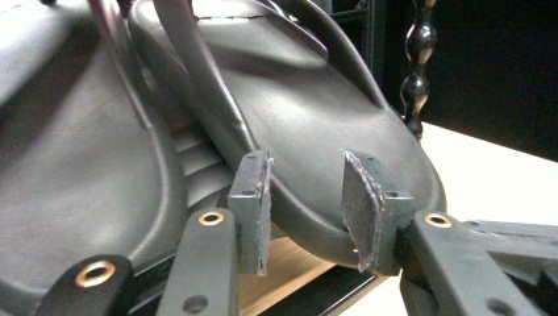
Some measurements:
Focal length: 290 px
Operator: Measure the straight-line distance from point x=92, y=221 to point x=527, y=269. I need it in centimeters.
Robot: approx. 14.9 cm
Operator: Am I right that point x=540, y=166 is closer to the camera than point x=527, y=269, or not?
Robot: no
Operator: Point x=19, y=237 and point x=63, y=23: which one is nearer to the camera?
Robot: point x=19, y=237
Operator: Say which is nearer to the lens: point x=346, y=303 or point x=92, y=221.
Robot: point x=92, y=221
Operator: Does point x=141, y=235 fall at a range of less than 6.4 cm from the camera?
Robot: no
